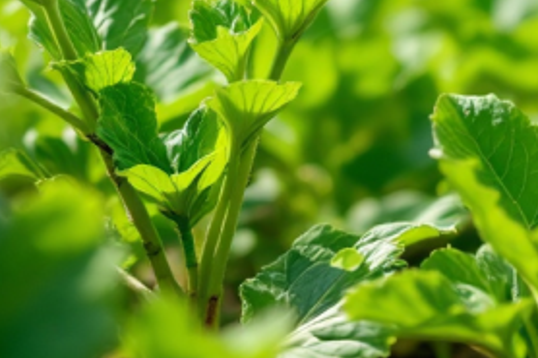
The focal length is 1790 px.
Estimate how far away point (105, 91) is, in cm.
82.8
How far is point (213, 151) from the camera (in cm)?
83.8
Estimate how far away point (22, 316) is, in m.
0.664
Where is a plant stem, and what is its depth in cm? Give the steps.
Position in the image: (223, 231)
Endpoints: (204, 324), (252, 136)
Size in pixels = √((252 − 204)² + (324 − 136)²) = 194 px
Real size ≈ 9.4 cm
Distance from the camera = focal length × real size ÷ size in pixels = 1790 × 9.4 ÷ 194 = 86.7 cm
